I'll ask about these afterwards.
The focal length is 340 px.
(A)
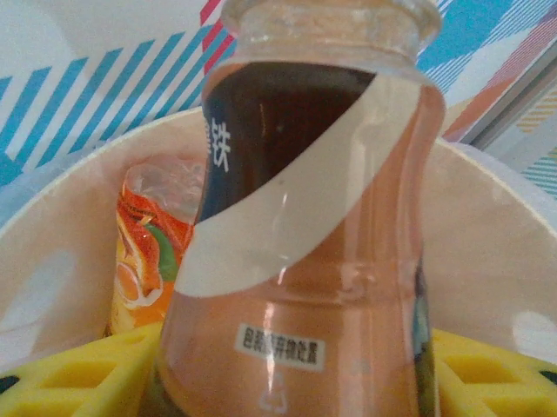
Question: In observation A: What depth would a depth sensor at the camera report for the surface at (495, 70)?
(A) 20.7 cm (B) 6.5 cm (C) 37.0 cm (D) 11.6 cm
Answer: (C) 37.0 cm

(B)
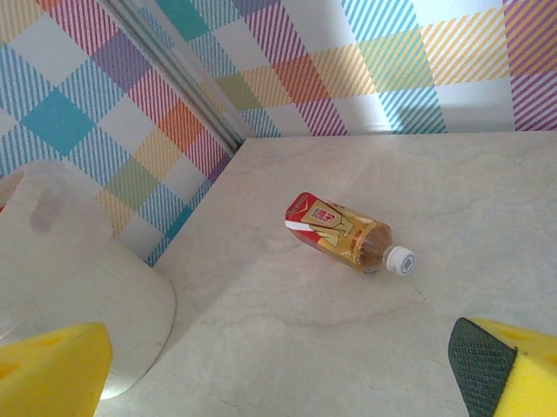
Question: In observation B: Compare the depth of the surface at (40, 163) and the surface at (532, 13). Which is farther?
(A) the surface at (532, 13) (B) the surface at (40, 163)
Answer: (B) the surface at (40, 163)

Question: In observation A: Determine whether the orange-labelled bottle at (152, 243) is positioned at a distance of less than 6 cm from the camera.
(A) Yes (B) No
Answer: (B) No

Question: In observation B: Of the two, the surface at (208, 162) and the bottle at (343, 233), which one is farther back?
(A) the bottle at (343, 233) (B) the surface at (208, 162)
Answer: (B) the surface at (208, 162)

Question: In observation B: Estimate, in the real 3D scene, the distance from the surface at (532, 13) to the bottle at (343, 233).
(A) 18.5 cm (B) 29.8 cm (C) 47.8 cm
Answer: (B) 29.8 cm

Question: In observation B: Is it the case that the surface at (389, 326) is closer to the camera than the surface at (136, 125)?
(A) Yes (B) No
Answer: (A) Yes

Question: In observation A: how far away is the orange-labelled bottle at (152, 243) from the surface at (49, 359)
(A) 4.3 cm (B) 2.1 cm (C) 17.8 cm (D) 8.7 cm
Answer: (D) 8.7 cm

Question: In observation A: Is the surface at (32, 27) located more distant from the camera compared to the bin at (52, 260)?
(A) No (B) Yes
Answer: (A) No

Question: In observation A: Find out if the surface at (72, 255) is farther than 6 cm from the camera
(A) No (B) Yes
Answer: (B) Yes

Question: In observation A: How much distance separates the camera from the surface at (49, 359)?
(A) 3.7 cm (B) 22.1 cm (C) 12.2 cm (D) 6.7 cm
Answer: (D) 6.7 cm

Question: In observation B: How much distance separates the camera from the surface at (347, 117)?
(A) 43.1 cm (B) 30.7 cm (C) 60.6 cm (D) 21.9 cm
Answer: (C) 60.6 cm

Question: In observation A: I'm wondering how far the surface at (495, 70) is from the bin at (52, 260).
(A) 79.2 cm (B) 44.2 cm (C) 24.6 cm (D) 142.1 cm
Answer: (B) 44.2 cm

